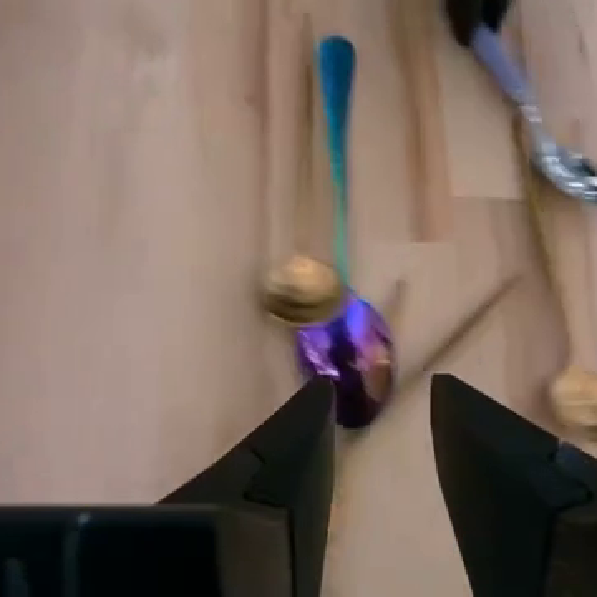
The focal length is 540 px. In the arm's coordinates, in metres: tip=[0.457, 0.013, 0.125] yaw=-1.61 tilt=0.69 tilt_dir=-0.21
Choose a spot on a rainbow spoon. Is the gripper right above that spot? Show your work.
Rainbow spoon: pixel (344, 334)
Where the gripper would land: (322, 439)
Offset right in the image ~ 0.006 m
Offset up in the image ~ 0.041 m
Image right, in the arm's axes = (cos(yaw), sin(yaw)) = (cos(-1.61), sin(-1.61)) = (-0.039, -0.999)
Image up, in the arm's axes = (-sin(yaw), cos(yaw)) = (0.999, -0.039)
Move = offset right * image right + offset up * image up = 0.006 * (-0.039, -0.999) + 0.041 * (0.999, -0.039) = (0.041, -0.008) m
Goal = tip + move = (0.457, 0.013) + (0.041, -0.008) = (0.498, 0.005) m
Length of the move = sqrt(0.041**2 + (-0.008)**2) = 0.042 m
Lined up (within 0.02 m)? 0.042 >= 0.02, so no
